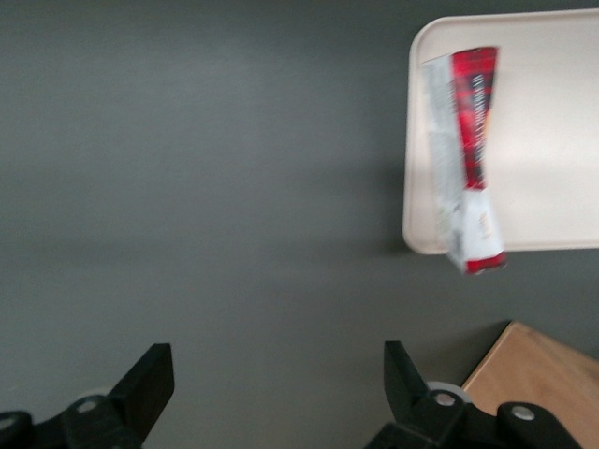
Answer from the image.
Q1. pixel (569, 296) or the tray located at (553, 112) nearer to camera
[A] pixel (569, 296)
[B] the tray located at (553, 112)
A1. B

Q2. How far is pixel (366, 424) from me, looking through this camera?
[A] 18 cm
[B] 56 cm
[C] 32 cm
[D] 10 cm
A2. B

Q3. Is pixel (45, 71) out past 20 cm from the camera?
[A] Yes
[B] No
A3. A

Q4. Okay, how far behind pixel (575, 133) does pixel (109, 296) sit?
[A] 5 cm
[B] 14 cm
[C] 9 cm
A4. C

